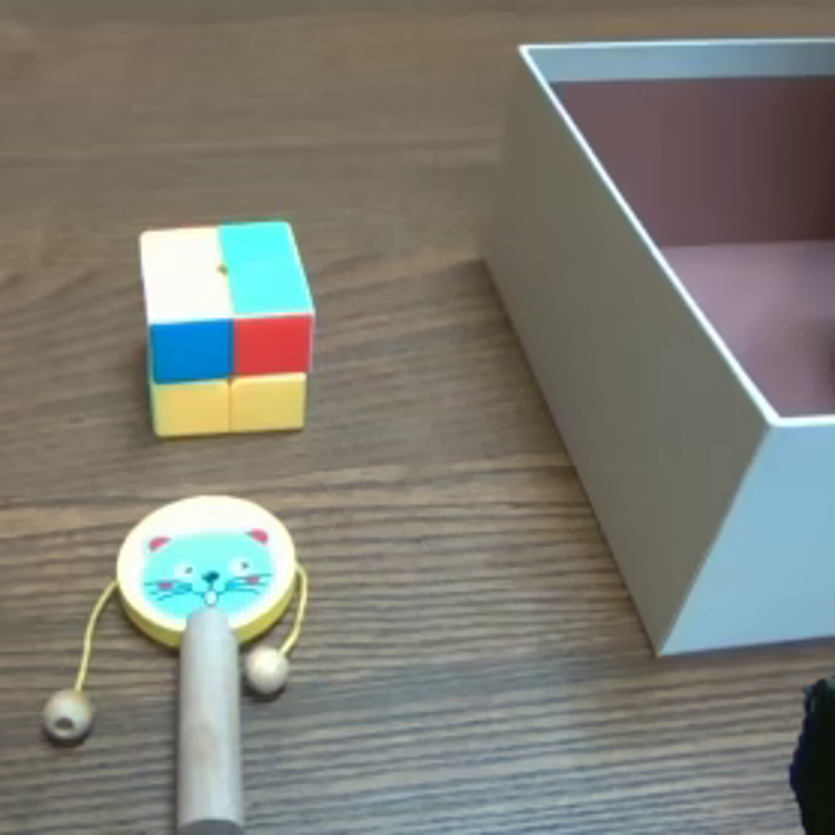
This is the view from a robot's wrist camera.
I need the actual distance from the yellow cat-face rattle at 208,584 to the cube at 226,289, not the on-screen one. -> 3.5 inches
How much jaw opening does the cube at 226,289 require? -> 1.9 inches
How far is the cube at 226,289 from where the picture was taken? -> 11.7 inches
